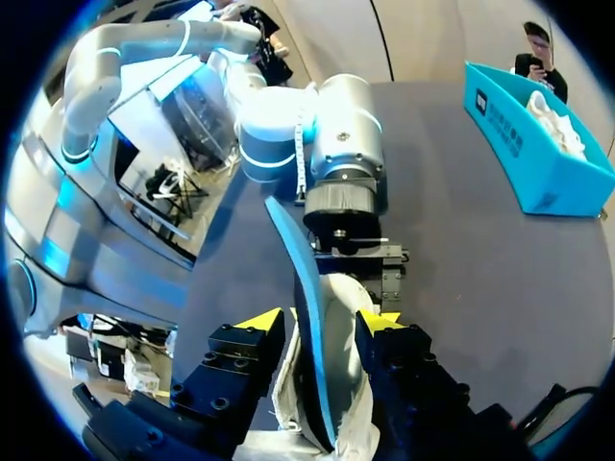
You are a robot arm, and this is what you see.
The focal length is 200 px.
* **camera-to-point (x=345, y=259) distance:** 22.3 cm
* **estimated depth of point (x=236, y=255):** 35.4 cm
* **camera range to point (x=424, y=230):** 26.1 cm
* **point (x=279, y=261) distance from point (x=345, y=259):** 13.4 cm
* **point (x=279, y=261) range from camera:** 31.7 cm
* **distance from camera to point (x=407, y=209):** 28.7 cm
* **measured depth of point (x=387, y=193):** 31.3 cm
